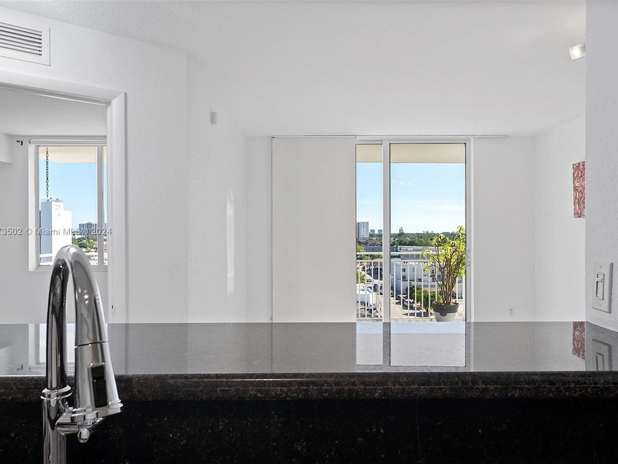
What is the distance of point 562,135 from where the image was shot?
192 inches

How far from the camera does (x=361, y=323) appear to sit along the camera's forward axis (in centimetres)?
122

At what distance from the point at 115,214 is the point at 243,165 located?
9.03ft

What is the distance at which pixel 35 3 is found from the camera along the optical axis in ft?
7.39

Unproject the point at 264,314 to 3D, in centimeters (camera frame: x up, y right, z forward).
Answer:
(-103, -56, 562)

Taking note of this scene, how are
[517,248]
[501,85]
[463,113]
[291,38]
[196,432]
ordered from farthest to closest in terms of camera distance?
[517,248], [463,113], [501,85], [291,38], [196,432]

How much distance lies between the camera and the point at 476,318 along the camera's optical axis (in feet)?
18.2

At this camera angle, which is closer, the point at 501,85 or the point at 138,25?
the point at 138,25

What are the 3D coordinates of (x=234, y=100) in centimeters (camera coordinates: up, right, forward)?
(116, -65, 396)

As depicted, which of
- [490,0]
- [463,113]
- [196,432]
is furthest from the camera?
[463,113]

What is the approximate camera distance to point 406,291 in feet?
18.9

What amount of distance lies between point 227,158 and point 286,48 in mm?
1663

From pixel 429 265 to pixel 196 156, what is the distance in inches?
143

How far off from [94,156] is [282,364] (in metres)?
2.20

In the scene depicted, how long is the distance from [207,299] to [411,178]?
3307 mm

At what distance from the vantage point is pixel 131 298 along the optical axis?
2.64 metres

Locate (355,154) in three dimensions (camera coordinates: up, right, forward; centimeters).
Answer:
(97, 58, 557)

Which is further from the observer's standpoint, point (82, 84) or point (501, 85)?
point (501, 85)

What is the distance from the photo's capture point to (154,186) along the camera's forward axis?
8.87 feet

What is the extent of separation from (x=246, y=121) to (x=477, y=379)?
4.34m

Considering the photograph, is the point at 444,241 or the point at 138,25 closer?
the point at 138,25

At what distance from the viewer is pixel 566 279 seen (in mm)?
4816

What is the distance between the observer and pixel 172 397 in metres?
0.78
